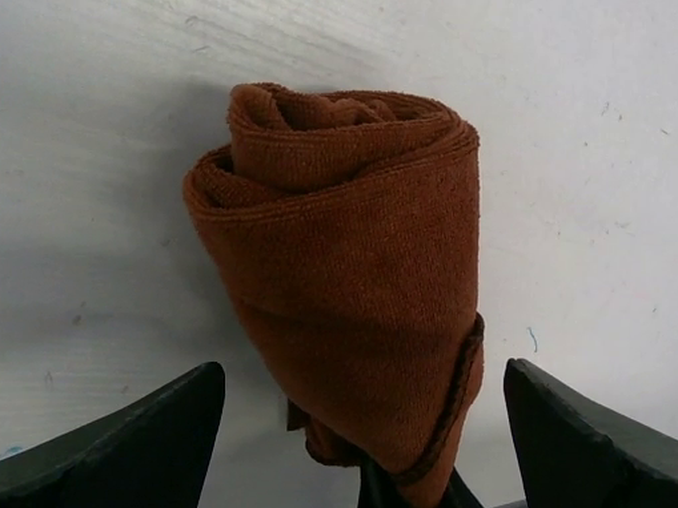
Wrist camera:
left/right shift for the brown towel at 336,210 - 0.2 inches to the left
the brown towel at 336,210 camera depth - 5.0 inches
